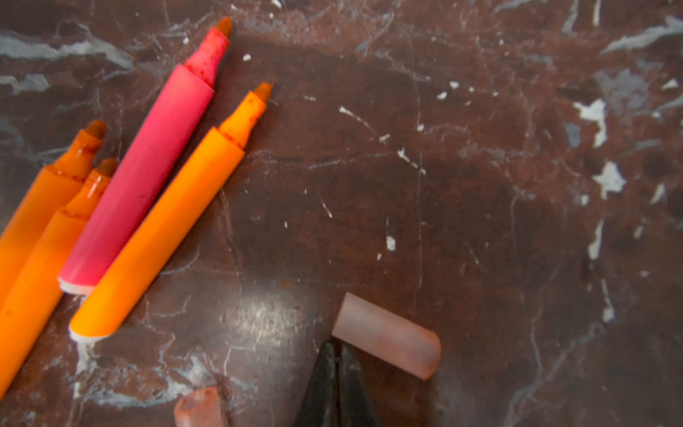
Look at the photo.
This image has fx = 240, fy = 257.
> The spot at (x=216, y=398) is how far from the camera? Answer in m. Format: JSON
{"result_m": 0.100}
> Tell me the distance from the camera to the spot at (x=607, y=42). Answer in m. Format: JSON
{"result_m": 0.091}
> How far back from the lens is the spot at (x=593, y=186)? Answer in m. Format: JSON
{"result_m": 0.090}
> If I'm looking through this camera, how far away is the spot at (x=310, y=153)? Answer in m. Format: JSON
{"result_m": 0.102}
